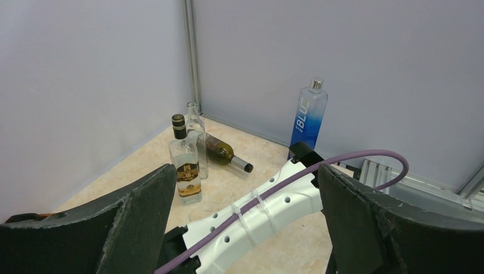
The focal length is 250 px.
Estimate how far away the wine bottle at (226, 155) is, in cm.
79.8
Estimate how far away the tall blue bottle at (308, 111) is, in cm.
68.8
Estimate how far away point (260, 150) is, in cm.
90.2
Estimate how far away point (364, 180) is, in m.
0.796
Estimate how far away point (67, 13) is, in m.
0.574
